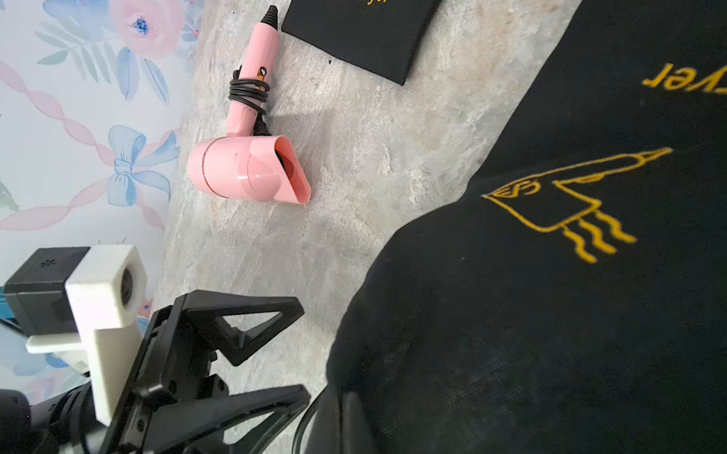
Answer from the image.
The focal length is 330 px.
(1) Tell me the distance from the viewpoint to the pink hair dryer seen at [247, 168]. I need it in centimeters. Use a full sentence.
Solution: In this image, the depth of the pink hair dryer seen at [247, 168] is roughly 33.9 centimetres.
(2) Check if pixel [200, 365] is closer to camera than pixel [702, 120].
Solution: no
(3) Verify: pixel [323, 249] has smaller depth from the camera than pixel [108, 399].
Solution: no
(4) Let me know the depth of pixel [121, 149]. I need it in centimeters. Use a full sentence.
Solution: The distance between the lens and pixel [121, 149] is 63.0 centimetres.
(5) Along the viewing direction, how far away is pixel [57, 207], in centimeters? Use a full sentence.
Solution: The estimated depth of pixel [57, 207] from the camera is 57.1 centimetres.
